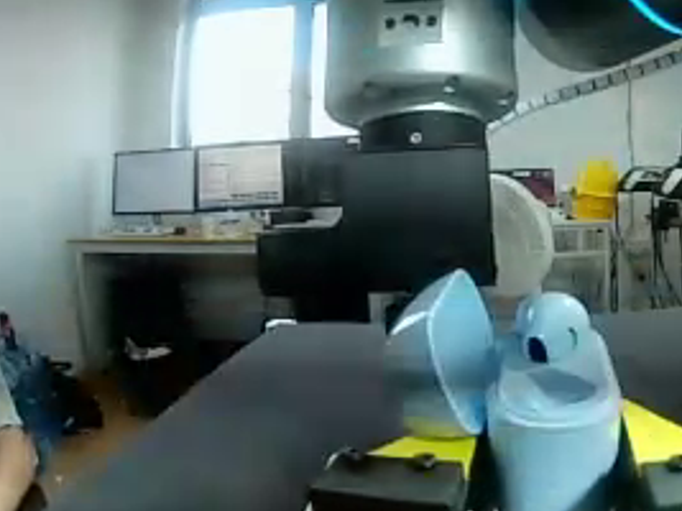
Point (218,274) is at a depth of 2964 mm.
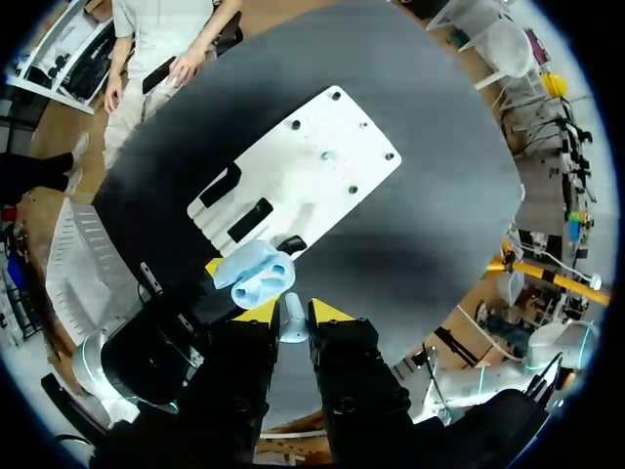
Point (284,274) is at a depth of 135 mm.
